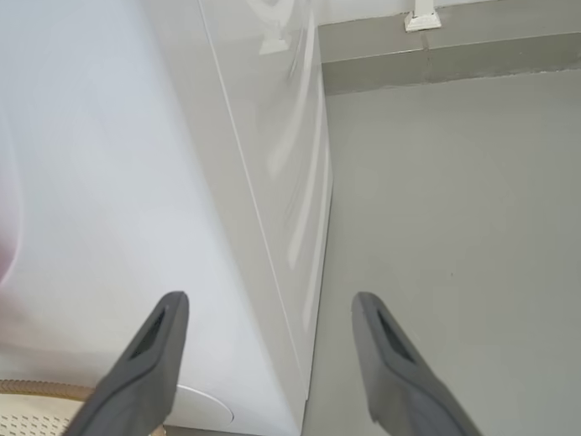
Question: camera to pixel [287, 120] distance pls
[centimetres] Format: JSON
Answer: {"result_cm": 35.9}

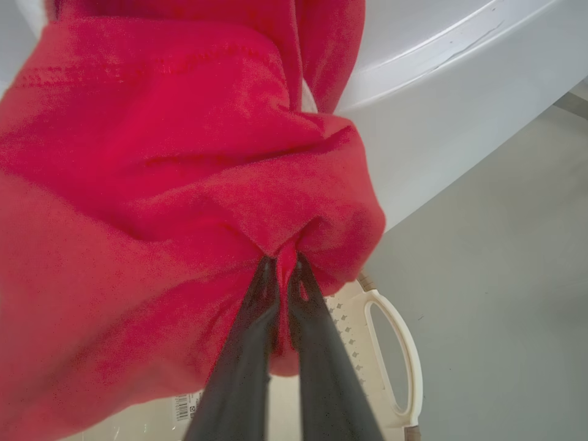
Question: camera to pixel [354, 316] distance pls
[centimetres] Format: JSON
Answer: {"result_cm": 29.4}

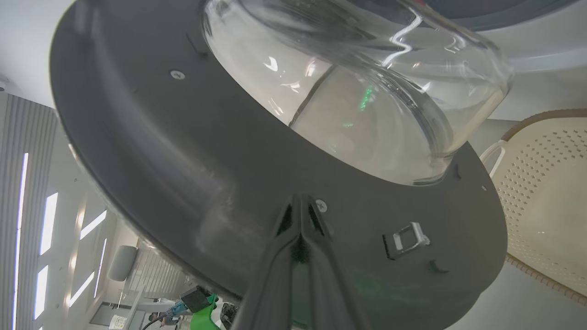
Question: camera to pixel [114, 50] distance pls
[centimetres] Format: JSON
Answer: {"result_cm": 12.3}

